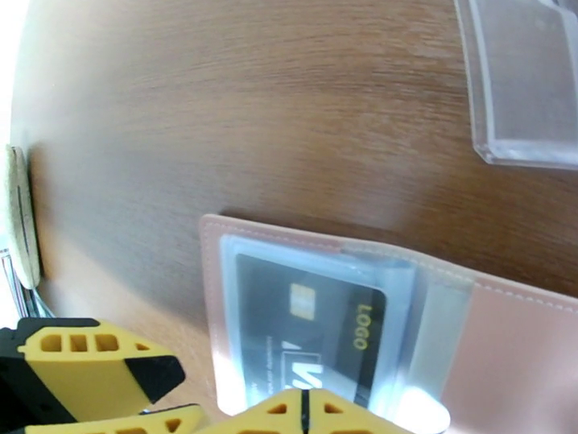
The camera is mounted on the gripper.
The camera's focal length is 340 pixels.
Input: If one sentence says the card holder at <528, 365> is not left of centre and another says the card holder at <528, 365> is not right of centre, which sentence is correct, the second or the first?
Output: the first
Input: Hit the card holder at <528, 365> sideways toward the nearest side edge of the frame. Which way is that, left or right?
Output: right
